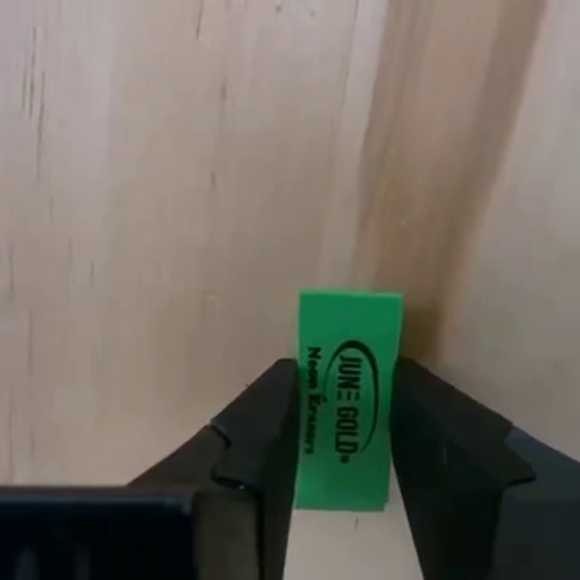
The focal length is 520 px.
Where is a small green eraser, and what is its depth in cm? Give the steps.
Position in the image: (352, 321)
Endpoints: (342, 510), (351, 292)
Apparent size = sqrt((351 - 342)^2 + (510 - 292)^2) = 218 px
True size ≈ 4.1 cm
Distance from the camera = focal length * true size / apparent size = 520 * 4.1 / 218 = 9.8 cm
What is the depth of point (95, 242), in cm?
9.7
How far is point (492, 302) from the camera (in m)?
0.10
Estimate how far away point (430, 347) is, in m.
0.10
